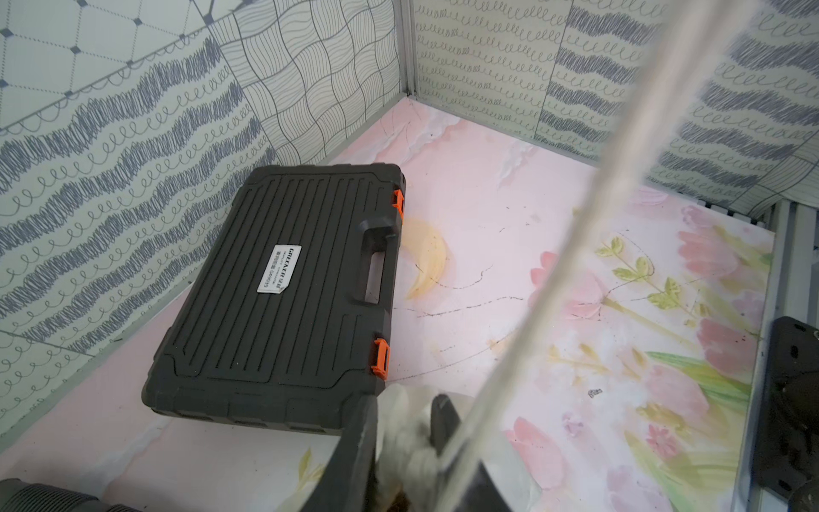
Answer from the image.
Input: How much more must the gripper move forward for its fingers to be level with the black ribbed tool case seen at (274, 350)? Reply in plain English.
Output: 7.2in forward.
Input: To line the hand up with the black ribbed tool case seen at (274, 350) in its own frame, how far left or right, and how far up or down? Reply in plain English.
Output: Go 5.9in left and 6.2in down.
